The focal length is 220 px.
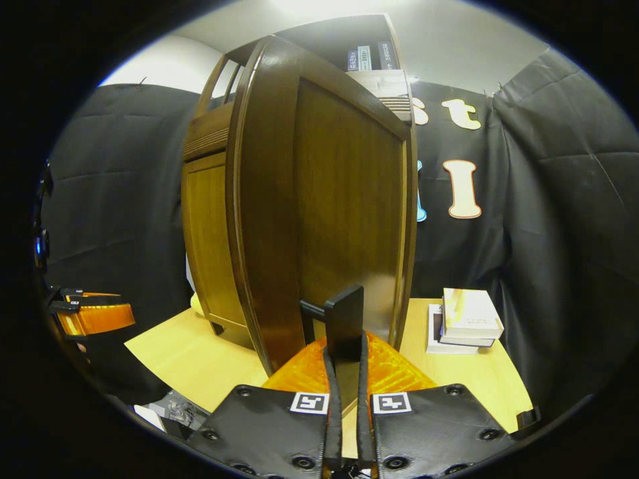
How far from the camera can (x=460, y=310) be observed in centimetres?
49.6

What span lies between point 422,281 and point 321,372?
0.939 metres

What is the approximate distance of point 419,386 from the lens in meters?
0.067

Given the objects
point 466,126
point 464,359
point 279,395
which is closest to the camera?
point 279,395

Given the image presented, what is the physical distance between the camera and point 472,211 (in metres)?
0.779

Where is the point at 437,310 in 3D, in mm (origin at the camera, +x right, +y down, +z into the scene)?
(424, 296, 658)

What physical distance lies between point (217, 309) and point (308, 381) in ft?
1.777

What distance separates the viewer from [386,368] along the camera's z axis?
8.7 cm

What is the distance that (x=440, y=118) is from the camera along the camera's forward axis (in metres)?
0.796

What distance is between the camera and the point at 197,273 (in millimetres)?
513

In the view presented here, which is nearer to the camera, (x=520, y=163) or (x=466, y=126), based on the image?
(x=520, y=163)

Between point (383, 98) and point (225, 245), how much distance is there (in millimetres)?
453

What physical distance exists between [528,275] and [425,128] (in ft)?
2.967

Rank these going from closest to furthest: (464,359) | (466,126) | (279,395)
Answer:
(279,395) → (464,359) → (466,126)

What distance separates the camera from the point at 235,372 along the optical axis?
1.387 feet

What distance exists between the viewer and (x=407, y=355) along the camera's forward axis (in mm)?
483

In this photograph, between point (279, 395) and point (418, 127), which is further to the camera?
point (418, 127)

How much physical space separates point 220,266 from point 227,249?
6.1cm

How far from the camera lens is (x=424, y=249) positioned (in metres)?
0.863

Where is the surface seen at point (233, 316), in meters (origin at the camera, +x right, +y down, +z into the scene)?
(-0.235, 0.226, 0.506)

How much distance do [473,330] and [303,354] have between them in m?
0.525

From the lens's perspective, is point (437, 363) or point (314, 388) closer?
point (314, 388)

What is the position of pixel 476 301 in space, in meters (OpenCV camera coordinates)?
(0.489, 0.222, 0.516)
